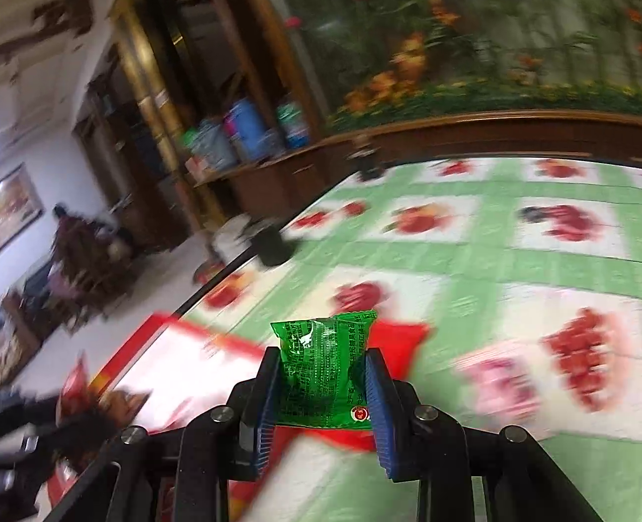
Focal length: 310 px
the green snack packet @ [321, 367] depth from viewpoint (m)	0.113
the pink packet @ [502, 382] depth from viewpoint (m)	0.167
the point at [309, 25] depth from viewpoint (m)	1.141
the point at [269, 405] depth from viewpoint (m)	0.086
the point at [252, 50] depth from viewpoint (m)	1.344
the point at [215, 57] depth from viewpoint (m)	1.991
